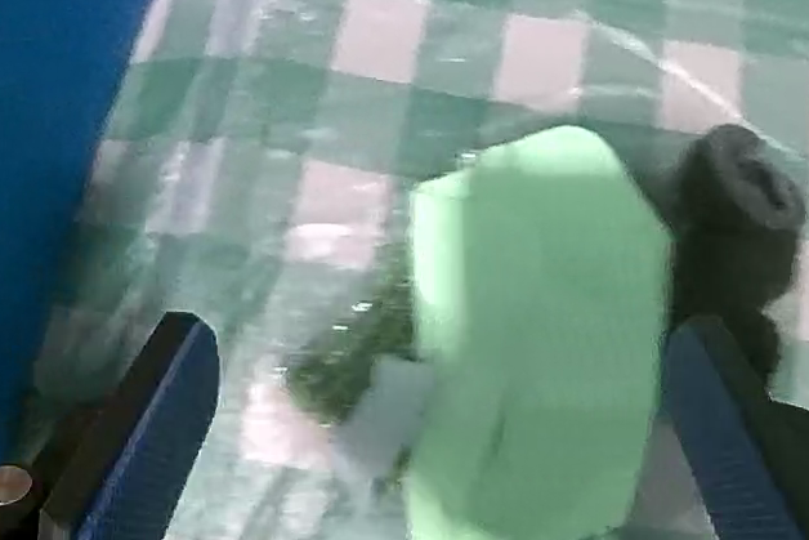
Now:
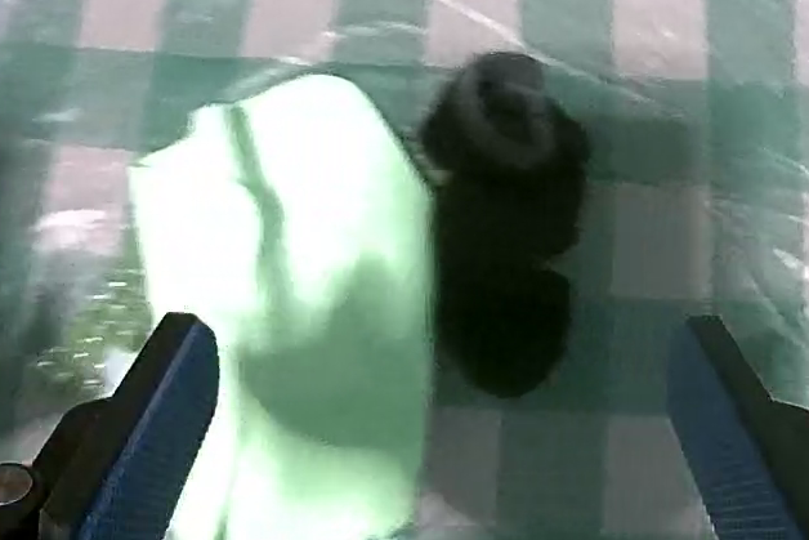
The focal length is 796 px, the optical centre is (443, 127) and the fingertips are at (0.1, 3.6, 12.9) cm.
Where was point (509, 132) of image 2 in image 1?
[762, 197]
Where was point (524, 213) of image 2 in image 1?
[751, 264]
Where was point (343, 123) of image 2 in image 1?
[600, 171]
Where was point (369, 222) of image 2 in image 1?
[613, 260]
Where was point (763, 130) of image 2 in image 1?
out of view
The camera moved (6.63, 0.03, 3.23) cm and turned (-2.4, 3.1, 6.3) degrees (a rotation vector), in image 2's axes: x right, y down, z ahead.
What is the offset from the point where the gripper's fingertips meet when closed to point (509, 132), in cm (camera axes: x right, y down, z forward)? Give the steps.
Match in image 1: (762, 197)
Lens distortion: too large to triangulate
Depth ≈ 18.9 cm
Right of the camera = (x - centre x) · depth / focal length = (509 - 443) · 18.9 / 796 = 1.6 cm
Down from the camera = (y - centre y) · depth / focal length = (132 - 127) · 18.9 / 796 = 0.1 cm
From the fingertips = (right, down, depth) - fingertips = (1.6, 0.1, 18.9) - (0.1, 3.6, 12.9) = (1.5, -3.5, 6.0) cm
Between the fingers? no
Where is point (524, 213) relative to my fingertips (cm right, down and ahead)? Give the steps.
Match in image 1: (751, 264)
Lens distortion: too large to triangulate
Depth ≈ 19.9 cm
Right of the camera = (x - centre x) · depth / focal length = (524 - 443) · 19.9 / 796 = 2.0 cm
Down from the camera = (y - centre y) · depth / focal length = (213 - 127) · 19.9 / 796 = 2.1 cm
From the fingertips = (right, down, depth) - fingertips = (2.0, 2.1, 19.9) - (0.1, 3.6, 12.9) = (1.9, -1.5, 7.0) cm
Between the fingers? no
